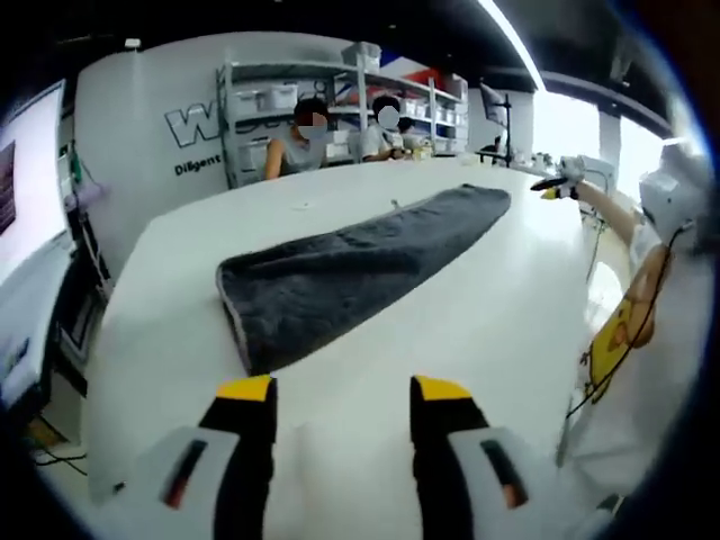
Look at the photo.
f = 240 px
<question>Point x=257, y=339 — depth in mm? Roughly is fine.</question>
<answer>171 mm</answer>
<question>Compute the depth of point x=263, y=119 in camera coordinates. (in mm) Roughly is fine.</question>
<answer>2338 mm</answer>
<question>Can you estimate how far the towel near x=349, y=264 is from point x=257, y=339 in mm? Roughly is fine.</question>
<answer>135 mm</answer>
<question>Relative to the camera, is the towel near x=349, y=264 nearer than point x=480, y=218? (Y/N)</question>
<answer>Y</answer>
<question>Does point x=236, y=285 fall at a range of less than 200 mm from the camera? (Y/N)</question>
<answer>N</answer>
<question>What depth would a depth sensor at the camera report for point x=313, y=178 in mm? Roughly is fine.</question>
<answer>926 mm</answer>
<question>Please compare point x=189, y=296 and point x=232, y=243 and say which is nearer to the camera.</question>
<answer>point x=189, y=296</answer>
